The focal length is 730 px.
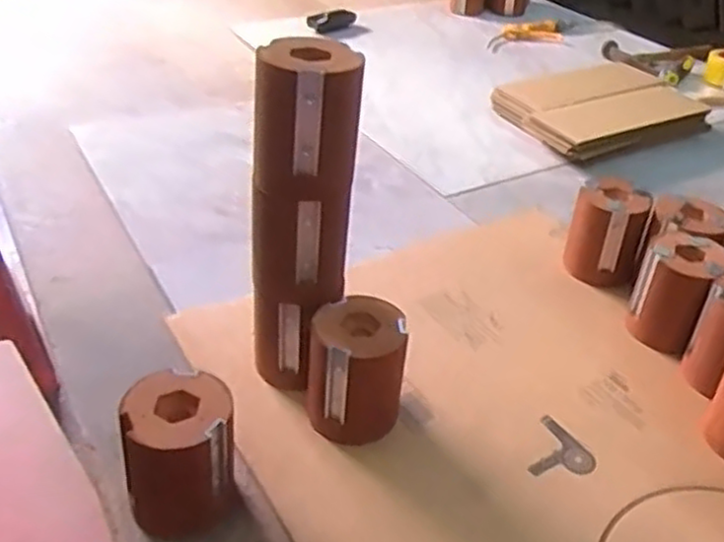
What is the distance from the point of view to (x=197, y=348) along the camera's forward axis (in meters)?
0.694

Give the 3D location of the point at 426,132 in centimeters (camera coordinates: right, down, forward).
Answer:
(10.1, -21.7, 113.4)

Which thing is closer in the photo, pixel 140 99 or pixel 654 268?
pixel 654 268

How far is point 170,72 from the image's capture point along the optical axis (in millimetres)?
1354

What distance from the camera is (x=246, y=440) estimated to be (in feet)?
1.998

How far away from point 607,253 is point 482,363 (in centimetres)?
21.0

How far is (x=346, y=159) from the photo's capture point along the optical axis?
21.99 inches

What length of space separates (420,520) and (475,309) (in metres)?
0.262

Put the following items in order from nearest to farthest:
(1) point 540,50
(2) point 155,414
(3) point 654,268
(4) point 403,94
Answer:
(2) point 155,414
(3) point 654,268
(4) point 403,94
(1) point 540,50

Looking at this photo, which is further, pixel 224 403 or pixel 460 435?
pixel 460 435

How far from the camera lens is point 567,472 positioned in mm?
605

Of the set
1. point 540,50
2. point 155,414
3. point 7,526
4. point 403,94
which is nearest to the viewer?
point 155,414

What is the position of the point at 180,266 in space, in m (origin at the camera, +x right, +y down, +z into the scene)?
(-0.205, -0.005, 0.827)

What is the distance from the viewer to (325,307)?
0.602 meters

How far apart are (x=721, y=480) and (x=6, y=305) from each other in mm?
1283

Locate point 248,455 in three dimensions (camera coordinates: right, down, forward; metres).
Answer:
(-0.093, 0.151, 0.598)

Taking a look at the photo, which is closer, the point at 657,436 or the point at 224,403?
the point at 224,403

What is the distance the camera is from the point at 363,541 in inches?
21.61

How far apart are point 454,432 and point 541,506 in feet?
0.310

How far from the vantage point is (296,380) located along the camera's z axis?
659 millimetres

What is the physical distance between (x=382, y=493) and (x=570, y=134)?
0.731 metres

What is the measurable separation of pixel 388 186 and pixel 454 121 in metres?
0.255

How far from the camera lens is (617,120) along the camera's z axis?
1145 millimetres
